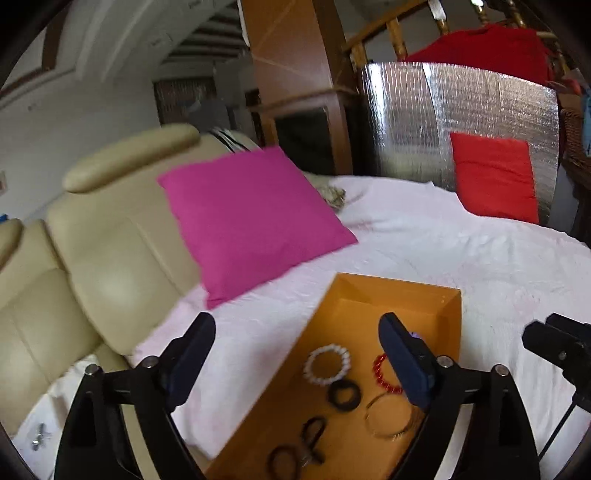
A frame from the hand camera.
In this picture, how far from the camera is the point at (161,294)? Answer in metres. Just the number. 0.431
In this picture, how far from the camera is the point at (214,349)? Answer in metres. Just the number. 0.344
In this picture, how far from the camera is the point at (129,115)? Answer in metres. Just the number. 2.432
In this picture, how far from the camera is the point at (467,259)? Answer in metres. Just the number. 0.394
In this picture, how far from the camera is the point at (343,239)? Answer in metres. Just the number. 0.546
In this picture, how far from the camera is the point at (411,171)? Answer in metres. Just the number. 0.921
